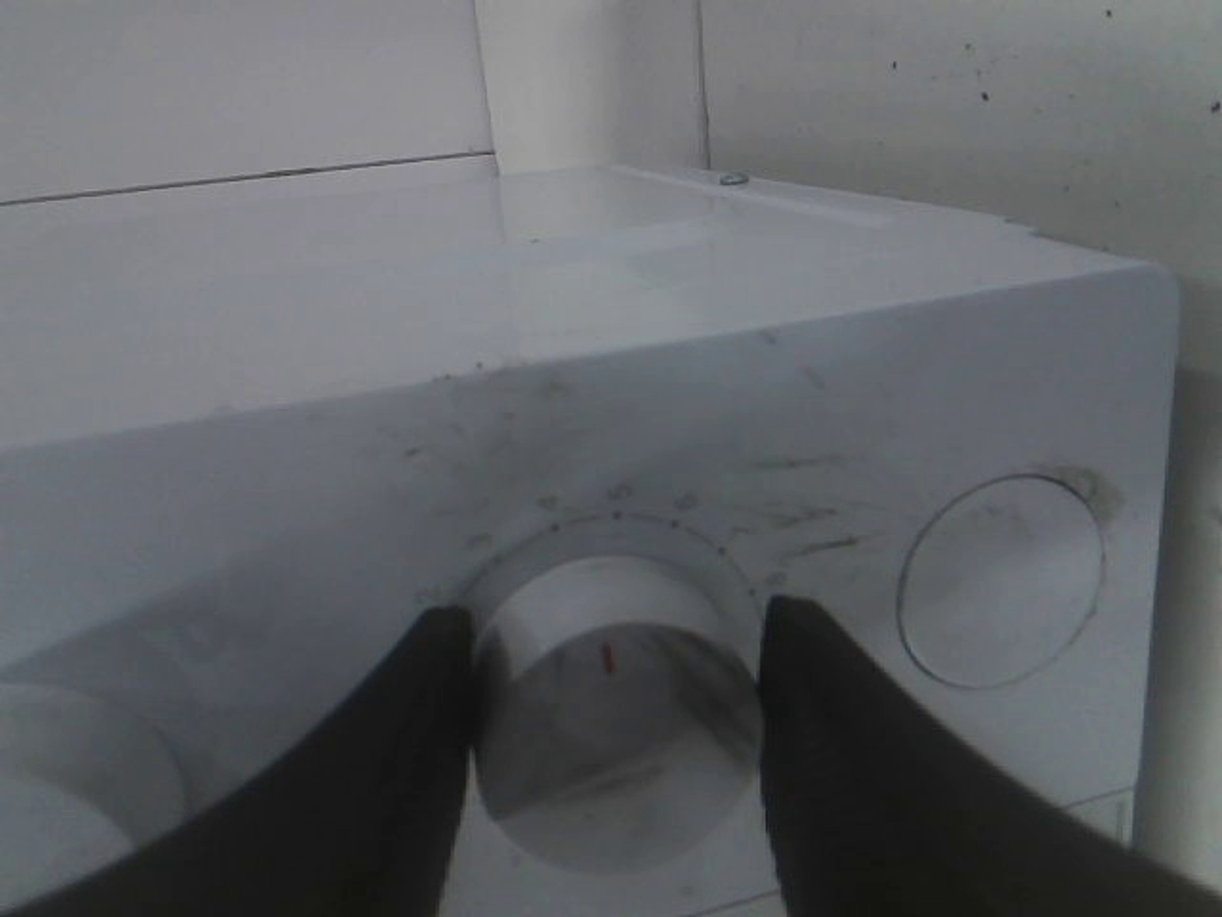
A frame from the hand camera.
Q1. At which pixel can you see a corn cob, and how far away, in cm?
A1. no corn cob visible

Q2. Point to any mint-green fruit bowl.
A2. no mint-green fruit bowl in this image

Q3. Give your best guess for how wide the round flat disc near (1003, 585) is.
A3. 3.5 centimeters

